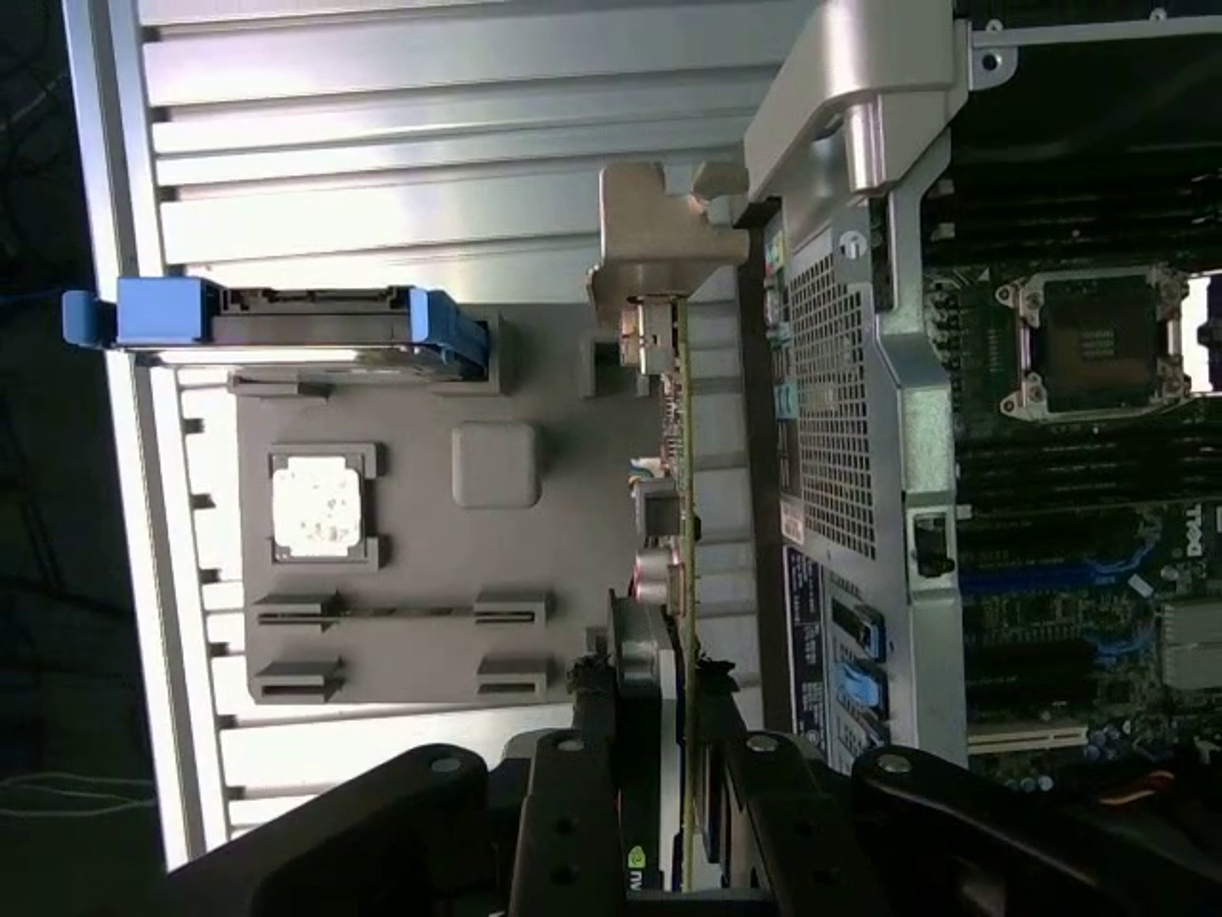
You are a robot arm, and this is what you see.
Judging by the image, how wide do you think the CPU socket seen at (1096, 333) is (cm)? Just about 8.1 cm.
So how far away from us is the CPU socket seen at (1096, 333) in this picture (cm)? It's about 37.5 cm away.
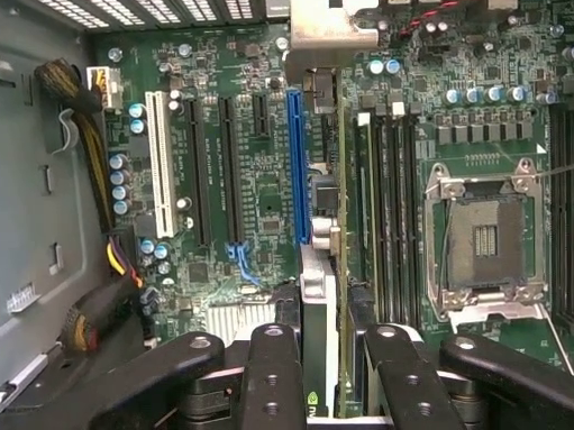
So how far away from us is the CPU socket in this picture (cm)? It's about 27.9 cm away.
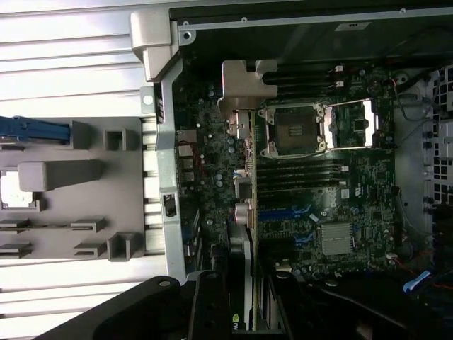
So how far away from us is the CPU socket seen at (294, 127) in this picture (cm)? It's about 38.9 cm away.
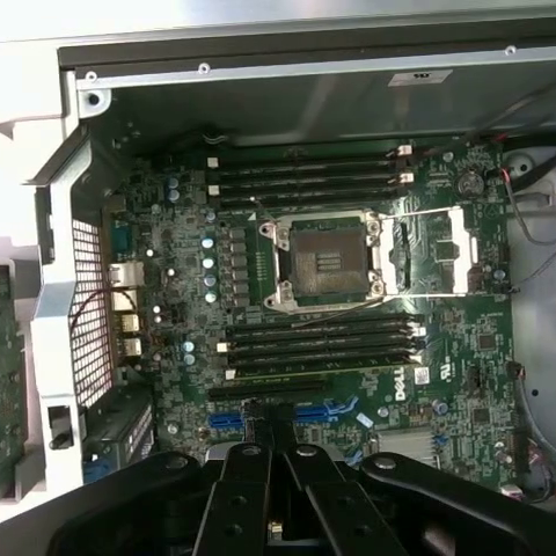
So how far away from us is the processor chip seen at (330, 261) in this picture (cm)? It's about 34.9 cm away.
